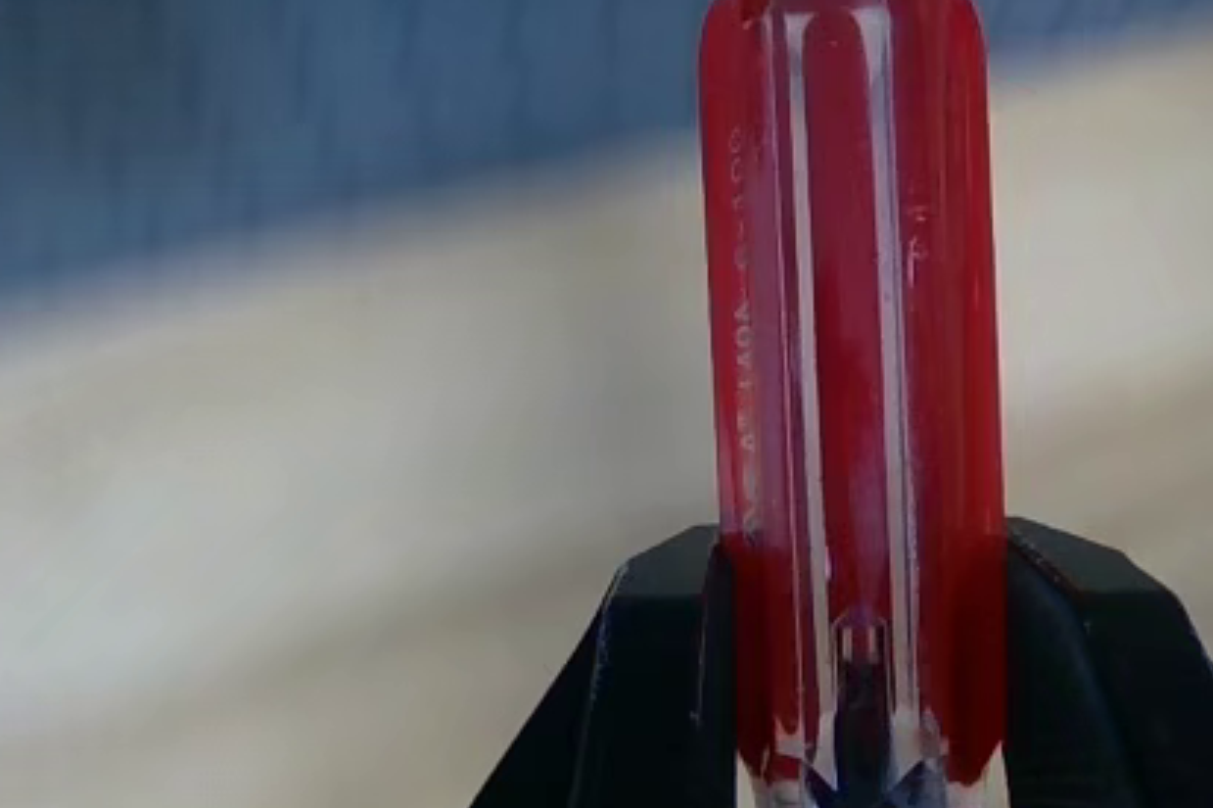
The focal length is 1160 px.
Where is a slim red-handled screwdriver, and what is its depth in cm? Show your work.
Position in the image: (844, 57)
Edge pixels: (732, 560), (1002, 548)
Apparent size = √((1002 - 732)² + (560 - 548)²) = 270 px
Real size ≈ 2.2 cm
Depth = focal length · real size / apparent size = 1160 · 2.2 / 270 = 9.5 cm
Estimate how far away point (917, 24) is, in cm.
9.0
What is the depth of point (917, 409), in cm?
9.0
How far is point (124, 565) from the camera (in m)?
0.28
